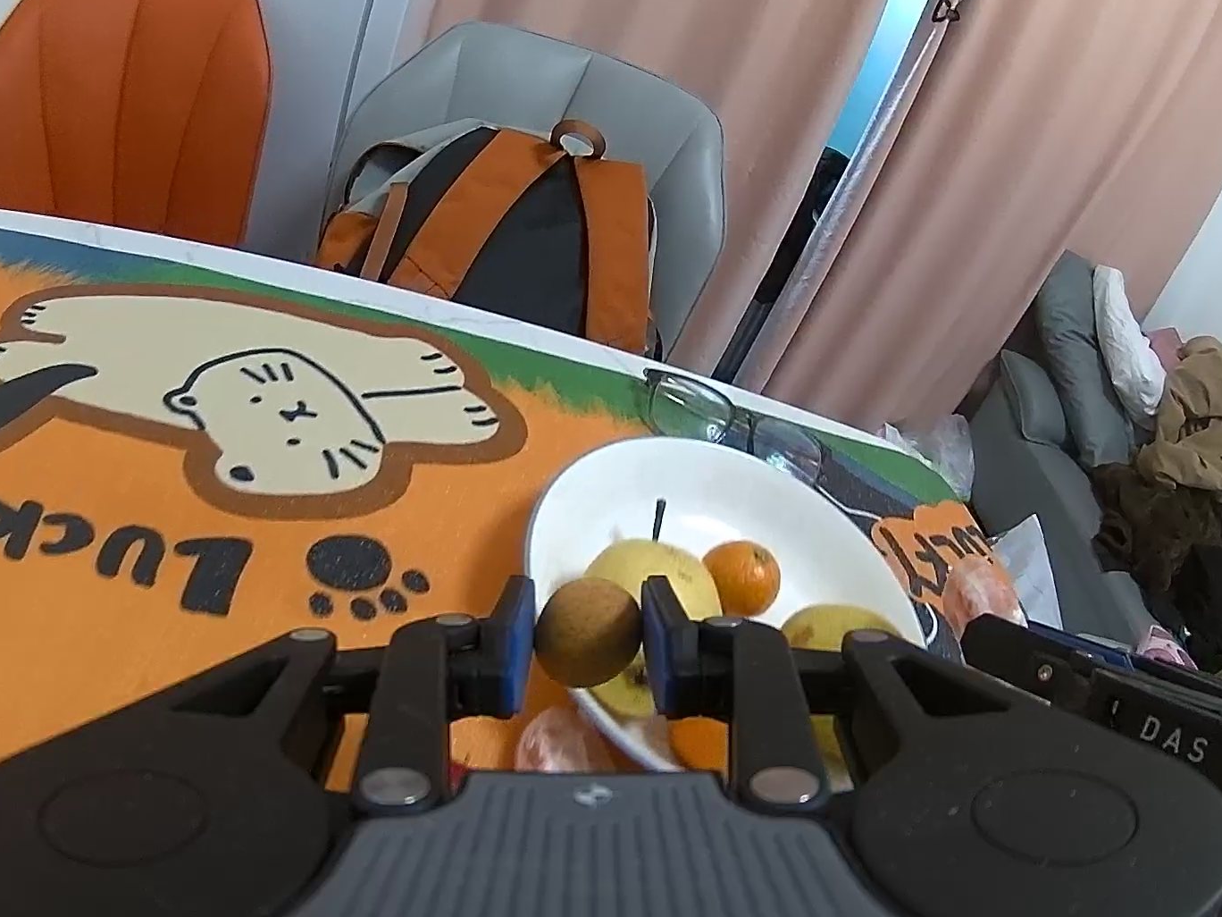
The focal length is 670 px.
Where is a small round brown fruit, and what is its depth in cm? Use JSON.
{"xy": [589, 626], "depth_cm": 13.3}
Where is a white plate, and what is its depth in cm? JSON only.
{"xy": [718, 492], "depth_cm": 35.1}
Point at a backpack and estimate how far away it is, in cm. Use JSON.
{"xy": [509, 222], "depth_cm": 65.9}
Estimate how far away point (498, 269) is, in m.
0.64
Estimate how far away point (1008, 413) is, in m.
1.74
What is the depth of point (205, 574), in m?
0.24
